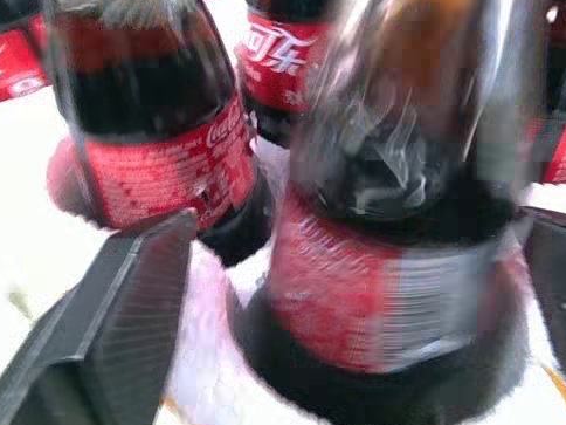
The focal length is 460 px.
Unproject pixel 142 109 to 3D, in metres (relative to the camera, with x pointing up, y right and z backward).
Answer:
(0.027, -0.037, -0.120)

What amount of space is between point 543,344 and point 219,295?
67 mm

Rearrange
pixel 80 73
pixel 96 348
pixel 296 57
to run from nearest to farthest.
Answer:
pixel 96 348 < pixel 80 73 < pixel 296 57

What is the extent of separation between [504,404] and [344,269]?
0.146ft

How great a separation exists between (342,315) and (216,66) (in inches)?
3.06

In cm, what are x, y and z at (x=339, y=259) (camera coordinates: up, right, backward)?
(-0.9, 1.1, -9.1)

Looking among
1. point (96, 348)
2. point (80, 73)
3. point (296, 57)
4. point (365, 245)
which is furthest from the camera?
point (296, 57)

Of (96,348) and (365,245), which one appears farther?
(365,245)

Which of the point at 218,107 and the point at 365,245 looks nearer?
the point at 365,245

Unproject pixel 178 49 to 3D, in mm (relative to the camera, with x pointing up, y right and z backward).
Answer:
(42, -27, -119)

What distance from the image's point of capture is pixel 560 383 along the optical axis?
0.090 metres

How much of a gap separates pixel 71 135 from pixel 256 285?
0.067 m

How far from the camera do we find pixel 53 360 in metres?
0.057

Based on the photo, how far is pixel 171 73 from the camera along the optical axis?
119 mm

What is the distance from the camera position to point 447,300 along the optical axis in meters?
0.093

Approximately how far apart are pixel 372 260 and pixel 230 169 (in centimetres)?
7.0

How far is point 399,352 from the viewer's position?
0.317ft

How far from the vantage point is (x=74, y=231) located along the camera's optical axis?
120 millimetres

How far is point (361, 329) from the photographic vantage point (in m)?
0.096

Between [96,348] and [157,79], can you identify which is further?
[157,79]

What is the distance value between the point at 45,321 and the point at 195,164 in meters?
0.077

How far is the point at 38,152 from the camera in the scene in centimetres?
14.6

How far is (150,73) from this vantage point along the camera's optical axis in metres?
0.117
